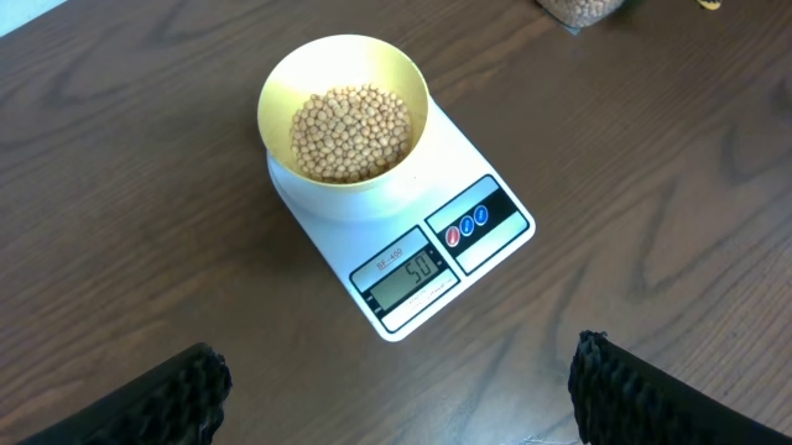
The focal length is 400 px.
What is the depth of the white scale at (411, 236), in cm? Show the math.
True size ≈ 15.1 cm
Edges: (324, 255), (472, 144)
Size in the image = √((472 − 324)² + (255 − 144)²) = 185 px
Depth = focal length × true size / size in the image = 400 × 15.1 / 185 = 32.6 cm
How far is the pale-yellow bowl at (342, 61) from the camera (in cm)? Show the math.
True size ≈ 11.8 cm
Edges: (260, 99), (426, 122)
Size in the image = √((426 − 260)² + (122 − 99)²) = 168 px
Depth = focal length × true size / size in the image = 400 × 11.8 / 168 = 28.1 cm
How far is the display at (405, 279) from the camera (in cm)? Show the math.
True size ≈ 5.1 cm
Edges: (377, 300), (431, 260)
Size in the image = √((431 − 377)² + (300 − 260)²) = 67 px
Depth = focal length × true size / size in the image = 400 × 5.1 / 67 = 30.4 cm
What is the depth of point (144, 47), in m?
0.395
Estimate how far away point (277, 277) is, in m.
0.326
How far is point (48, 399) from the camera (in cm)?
30.0
